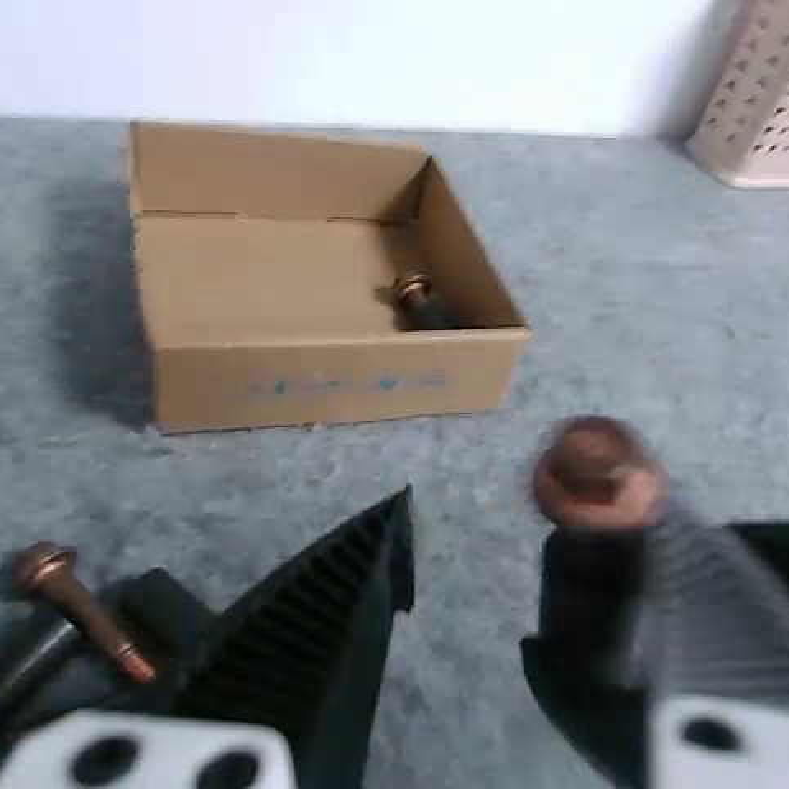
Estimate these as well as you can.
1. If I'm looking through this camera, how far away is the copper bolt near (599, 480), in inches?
4.4 in.
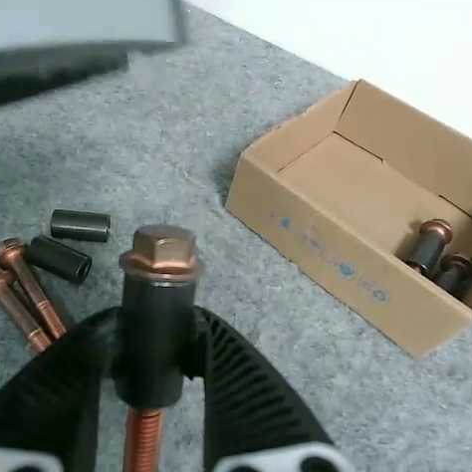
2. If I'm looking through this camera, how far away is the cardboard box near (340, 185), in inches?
13.5 in.
